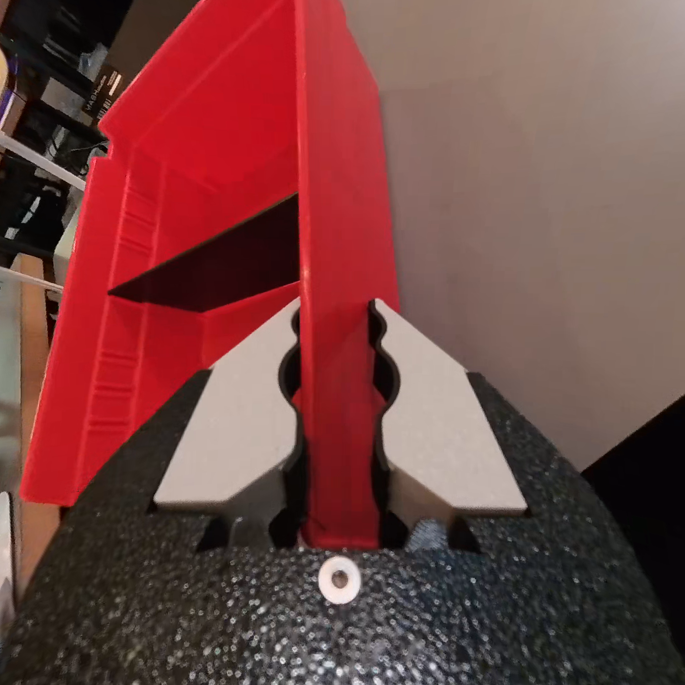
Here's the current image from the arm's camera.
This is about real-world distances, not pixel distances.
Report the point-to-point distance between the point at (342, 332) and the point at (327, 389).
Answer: 24 mm
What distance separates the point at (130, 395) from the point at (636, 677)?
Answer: 276 mm
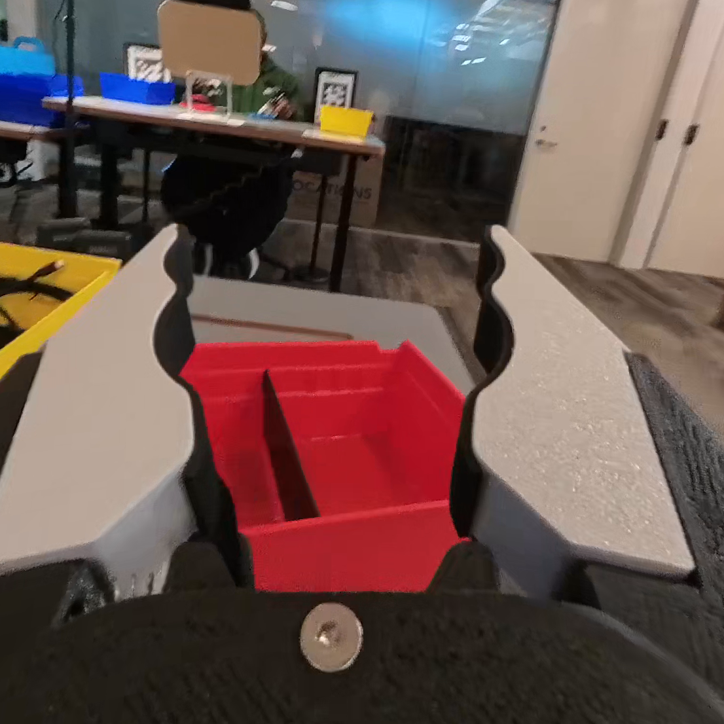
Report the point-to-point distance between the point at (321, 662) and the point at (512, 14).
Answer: 4434 mm
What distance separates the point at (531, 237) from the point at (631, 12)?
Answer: 1762 mm
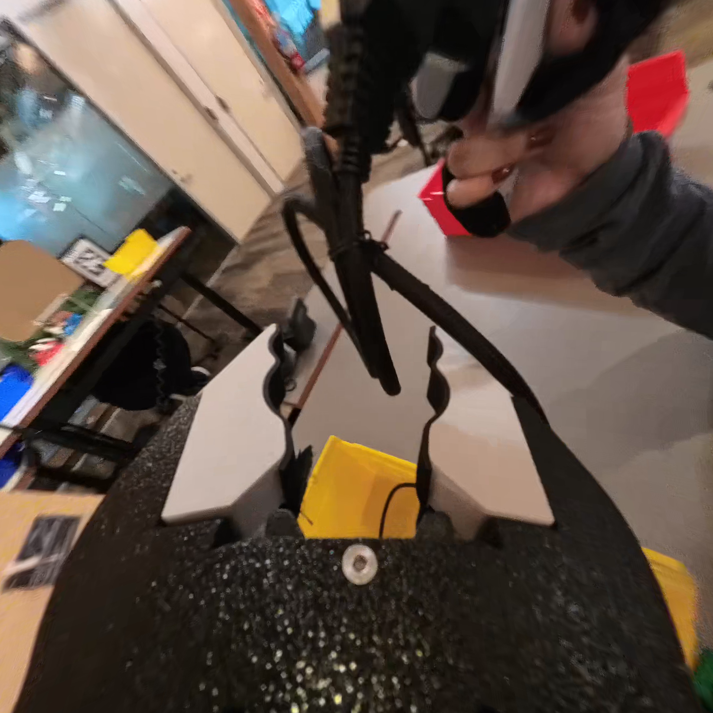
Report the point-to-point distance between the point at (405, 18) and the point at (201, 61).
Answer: 5173 mm
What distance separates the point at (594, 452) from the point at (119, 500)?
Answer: 367 mm
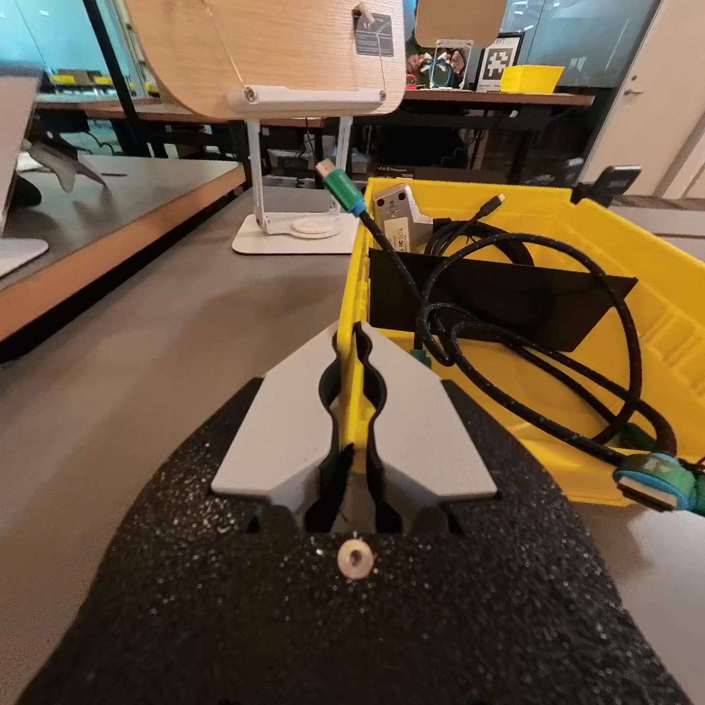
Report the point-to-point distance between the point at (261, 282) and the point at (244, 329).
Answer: 91 mm
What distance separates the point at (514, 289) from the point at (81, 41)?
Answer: 5114 mm
